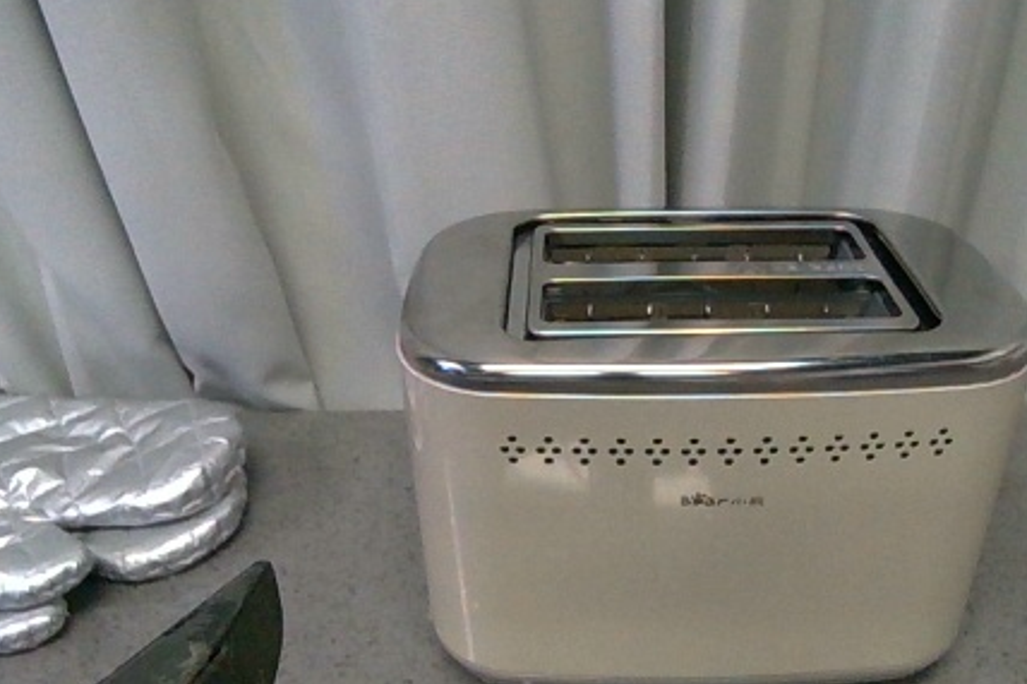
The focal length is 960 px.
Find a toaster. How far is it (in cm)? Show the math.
Pixel: (711, 435)
Edge pixels: (411, 451), (1006, 451)
Apparent size = 1006 − 411 = 595 px
Physical size ≈ 23.3 cm
Depth = focal length × physical size ÷ apparent size = 960 × 23.3 ÷ 595 = 37.6 cm
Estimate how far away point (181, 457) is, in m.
0.516
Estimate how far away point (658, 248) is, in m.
0.450
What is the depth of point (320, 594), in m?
0.495
